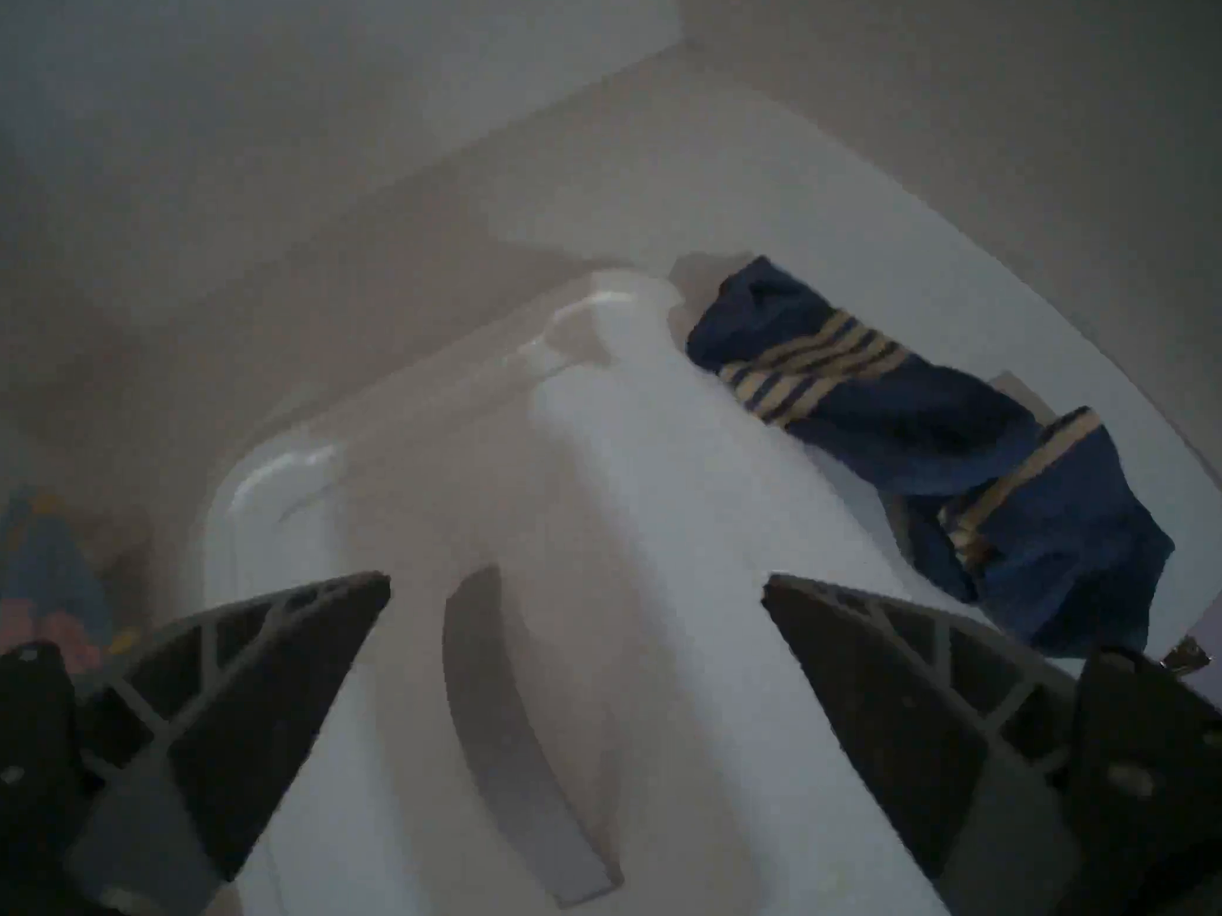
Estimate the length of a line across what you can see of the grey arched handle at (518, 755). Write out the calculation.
Real size ~ 12.5 cm
Opposite edges: (452, 592), (578, 903)
Size in pixels = sqrt((578 - 452)**2 + (903 - 592)**2) = 336 px
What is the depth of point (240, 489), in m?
0.315
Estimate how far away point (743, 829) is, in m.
0.179
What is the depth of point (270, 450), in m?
0.323
